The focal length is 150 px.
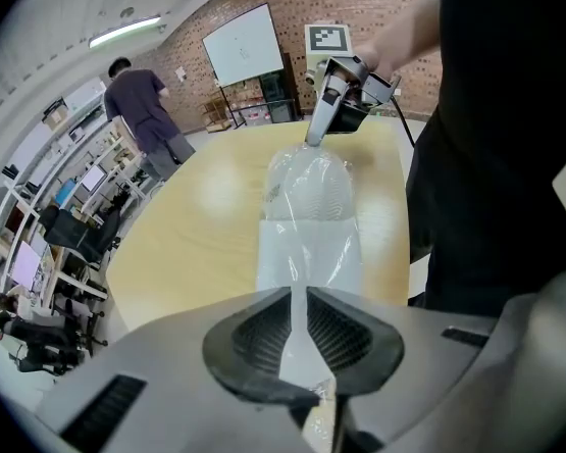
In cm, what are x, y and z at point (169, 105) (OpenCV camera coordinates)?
(-321.3, -322.4, 300.7)

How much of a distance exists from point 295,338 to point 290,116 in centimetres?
260.9

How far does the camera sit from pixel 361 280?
0.475ft

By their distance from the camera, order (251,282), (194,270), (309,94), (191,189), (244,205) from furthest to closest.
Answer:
1. (309,94)
2. (191,189)
3. (244,205)
4. (194,270)
5. (251,282)

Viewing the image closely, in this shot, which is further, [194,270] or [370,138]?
[370,138]

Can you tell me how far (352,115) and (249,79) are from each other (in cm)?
255.2

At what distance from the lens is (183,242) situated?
251 mm

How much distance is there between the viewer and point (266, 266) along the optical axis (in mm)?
170

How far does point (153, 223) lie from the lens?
31.4 centimetres

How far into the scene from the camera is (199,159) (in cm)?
42.8

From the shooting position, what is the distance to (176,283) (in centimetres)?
20.9

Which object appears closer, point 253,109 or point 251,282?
point 251,282

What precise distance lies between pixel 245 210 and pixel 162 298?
0.20 metres

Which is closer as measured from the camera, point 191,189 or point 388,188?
point 388,188

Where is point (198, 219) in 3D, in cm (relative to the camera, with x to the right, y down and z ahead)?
(-15.8, -1.1, 27.1)

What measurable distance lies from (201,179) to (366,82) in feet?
1.29

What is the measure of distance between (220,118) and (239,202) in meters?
3.60

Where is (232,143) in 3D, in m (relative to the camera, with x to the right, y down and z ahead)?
(-0.160, -0.252, 0.424)

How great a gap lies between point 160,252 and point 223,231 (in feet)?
0.48

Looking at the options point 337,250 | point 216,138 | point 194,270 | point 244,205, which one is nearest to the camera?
point 337,250

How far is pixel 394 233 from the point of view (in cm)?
15.8

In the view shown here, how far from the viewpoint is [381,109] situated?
1.64 meters

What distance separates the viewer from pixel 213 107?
256.5 centimetres
